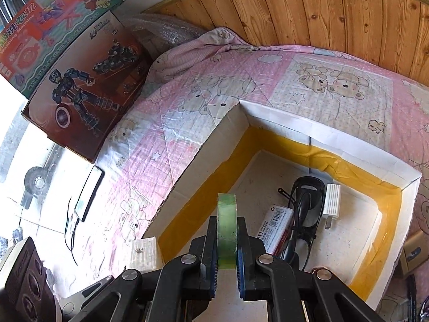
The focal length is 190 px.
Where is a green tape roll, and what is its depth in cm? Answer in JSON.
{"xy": [226, 226], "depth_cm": 9.5}
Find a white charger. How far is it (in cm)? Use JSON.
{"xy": [332, 203], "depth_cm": 21.2}
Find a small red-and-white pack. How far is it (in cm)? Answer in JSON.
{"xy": [276, 224], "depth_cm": 23.4}
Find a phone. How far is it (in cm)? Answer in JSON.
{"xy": [88, 193], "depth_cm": 47.2}
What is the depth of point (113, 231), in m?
0.372
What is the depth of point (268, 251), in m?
0.221
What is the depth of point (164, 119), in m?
0.456
